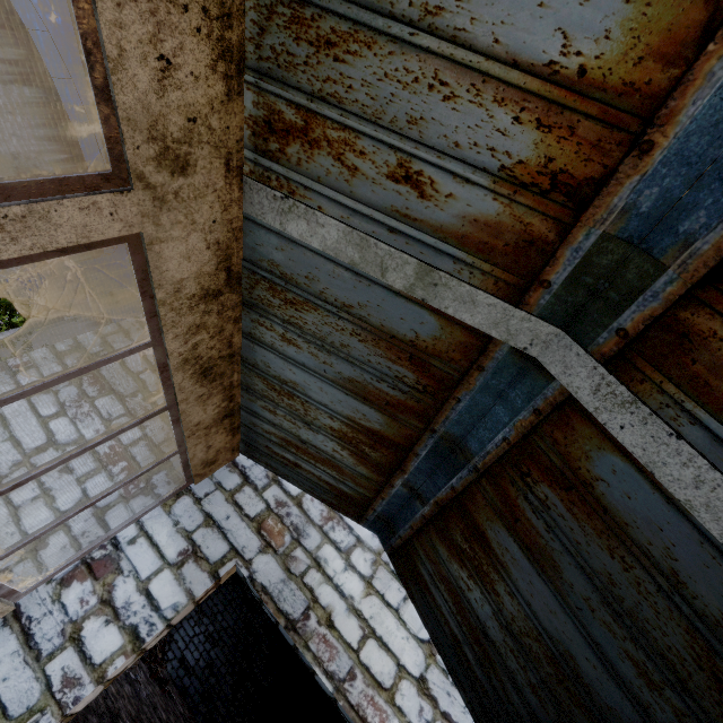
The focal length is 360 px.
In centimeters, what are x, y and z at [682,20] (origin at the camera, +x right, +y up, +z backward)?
(92, 97, -103)

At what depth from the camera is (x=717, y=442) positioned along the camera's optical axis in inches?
52.2

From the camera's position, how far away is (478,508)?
8.21 feet

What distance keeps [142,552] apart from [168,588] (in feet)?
1.36

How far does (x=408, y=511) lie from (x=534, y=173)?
9.36ft

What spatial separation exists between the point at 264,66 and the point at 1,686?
4.41 meters

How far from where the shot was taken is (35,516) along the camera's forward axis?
3.36 meters

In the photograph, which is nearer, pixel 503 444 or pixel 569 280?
pixel 569 280

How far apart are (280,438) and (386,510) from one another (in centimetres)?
126

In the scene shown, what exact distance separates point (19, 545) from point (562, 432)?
11.9 feet

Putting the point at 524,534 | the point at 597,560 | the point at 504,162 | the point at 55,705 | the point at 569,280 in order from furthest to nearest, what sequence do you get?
the point at 55,705 > the point at 524,534 > the point at 597,560 > the point at 569,280 > the point at 504,162

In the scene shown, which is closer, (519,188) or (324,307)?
(519,188)

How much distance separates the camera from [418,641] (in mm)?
3465

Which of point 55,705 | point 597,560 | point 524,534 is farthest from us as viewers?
point 55,705

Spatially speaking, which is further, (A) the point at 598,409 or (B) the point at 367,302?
(B) the point at 367,302

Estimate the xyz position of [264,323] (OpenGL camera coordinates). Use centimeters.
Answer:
(-70, 27, -262)

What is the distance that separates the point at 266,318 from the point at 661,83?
2240 mm

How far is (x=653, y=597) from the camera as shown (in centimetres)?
164

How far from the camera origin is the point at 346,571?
3.71 meters

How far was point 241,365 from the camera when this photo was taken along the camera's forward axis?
121 inches

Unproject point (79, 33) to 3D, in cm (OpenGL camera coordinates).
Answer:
(-93, 108, -119)

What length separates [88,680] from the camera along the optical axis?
2770 millimetres

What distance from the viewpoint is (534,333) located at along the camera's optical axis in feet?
5.80
